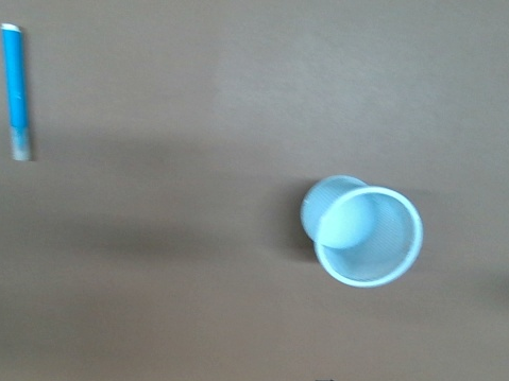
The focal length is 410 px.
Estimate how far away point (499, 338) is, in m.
0.475
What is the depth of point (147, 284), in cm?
48.0
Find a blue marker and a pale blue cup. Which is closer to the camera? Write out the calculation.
Blue marker: at (12, 36), depth ≈ 39.9 cm
Pale blue cup: at (363, 227), depth ≈ 44.3 cm
Comparison: 39.9 < 44.3
Answer: blue marker
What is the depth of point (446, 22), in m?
0.386
